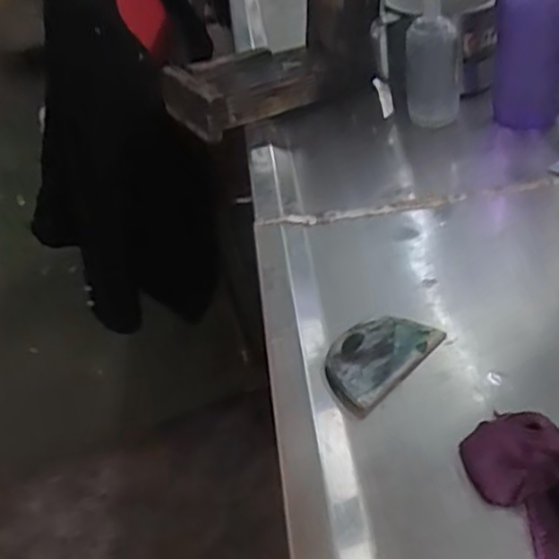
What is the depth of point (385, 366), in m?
0.482
